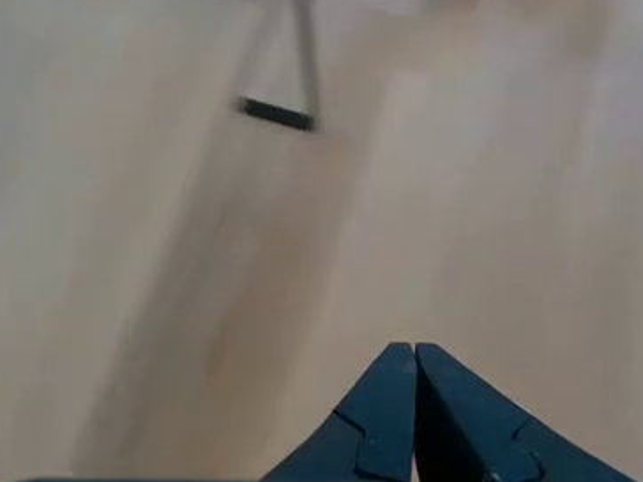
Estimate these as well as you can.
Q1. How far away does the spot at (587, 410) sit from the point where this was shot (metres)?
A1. Around 0.323 m.

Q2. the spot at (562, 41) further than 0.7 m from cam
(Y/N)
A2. N

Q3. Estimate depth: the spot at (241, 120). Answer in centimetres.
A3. Roughly 40.5 cm.

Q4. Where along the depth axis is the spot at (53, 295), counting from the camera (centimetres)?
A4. 21.0 cm, roughly.

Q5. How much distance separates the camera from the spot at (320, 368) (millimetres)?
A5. I'd estimate 340 mm.

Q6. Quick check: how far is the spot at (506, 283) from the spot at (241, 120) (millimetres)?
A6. 210 mm or so.

